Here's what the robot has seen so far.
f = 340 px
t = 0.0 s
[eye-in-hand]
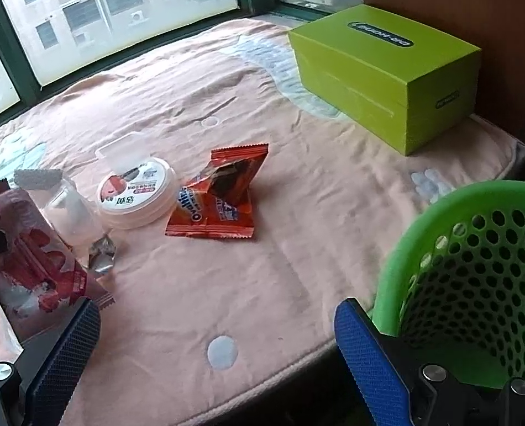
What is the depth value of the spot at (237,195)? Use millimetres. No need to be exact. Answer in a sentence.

I'd estimate 303 mm.

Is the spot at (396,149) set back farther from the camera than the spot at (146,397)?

yes

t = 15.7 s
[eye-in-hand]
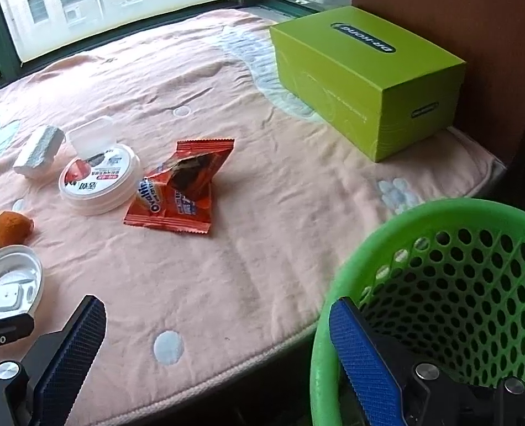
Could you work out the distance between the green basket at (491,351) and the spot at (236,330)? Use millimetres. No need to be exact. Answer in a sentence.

I'd say 295 mm.

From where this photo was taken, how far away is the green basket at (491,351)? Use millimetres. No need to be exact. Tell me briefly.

294 mm or so.

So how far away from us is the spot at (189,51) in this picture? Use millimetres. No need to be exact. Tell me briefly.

Roughly 566 mm.

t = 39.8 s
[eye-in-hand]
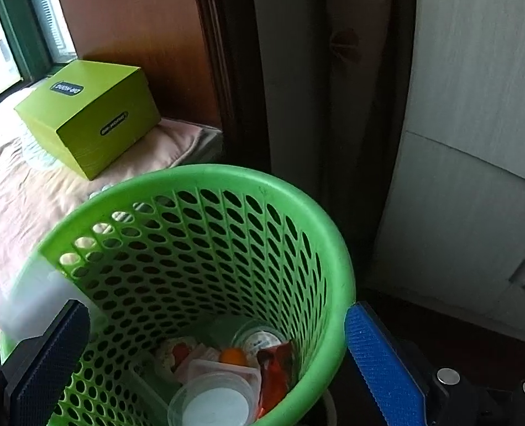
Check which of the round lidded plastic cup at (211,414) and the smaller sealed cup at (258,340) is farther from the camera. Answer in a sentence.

The smaller sealed cup is more distant.

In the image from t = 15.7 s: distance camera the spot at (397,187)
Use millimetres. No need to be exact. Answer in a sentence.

It's 316 mm away.

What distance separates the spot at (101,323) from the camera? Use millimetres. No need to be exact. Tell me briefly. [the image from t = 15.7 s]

Looks like 106 mm.

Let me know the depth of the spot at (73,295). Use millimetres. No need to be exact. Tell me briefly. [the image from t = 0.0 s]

Looks like 209 mm.

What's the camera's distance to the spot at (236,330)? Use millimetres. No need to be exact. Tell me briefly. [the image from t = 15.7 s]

225 mm from the camera.

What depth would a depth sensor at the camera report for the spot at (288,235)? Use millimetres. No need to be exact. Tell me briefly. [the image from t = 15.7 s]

Depth: 280 mm.

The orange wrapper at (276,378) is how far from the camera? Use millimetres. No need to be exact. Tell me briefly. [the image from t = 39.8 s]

About 321 mm.

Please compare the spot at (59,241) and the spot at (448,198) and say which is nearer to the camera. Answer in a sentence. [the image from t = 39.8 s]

That's the spot at (59,241).

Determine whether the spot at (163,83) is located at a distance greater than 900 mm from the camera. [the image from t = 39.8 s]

no

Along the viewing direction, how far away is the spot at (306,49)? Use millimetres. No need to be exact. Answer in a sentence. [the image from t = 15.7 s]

I'd estimate 350 mm.

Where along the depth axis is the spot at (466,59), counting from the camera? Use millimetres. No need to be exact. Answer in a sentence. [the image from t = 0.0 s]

The camera is 290 mm from the spot at (466,59).

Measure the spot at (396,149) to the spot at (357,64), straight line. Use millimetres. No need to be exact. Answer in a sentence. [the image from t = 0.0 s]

It comes to 98 mm.

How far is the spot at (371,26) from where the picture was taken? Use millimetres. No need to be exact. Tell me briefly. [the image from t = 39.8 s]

Depth: 530 mm.

